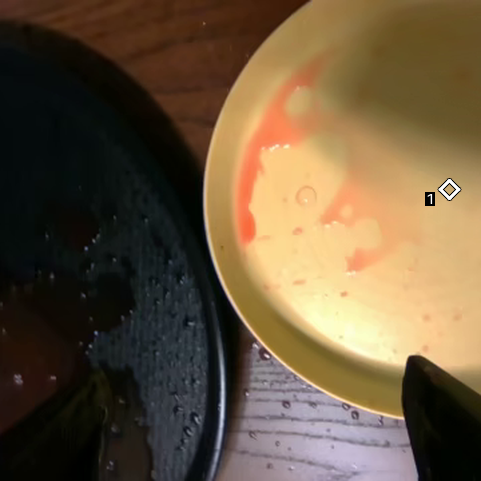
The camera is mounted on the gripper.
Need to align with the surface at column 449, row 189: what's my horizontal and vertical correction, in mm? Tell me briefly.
It needs 88 mm to the right and 13 mm up.
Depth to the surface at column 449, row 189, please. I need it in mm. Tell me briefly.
Roughly 188 mm.
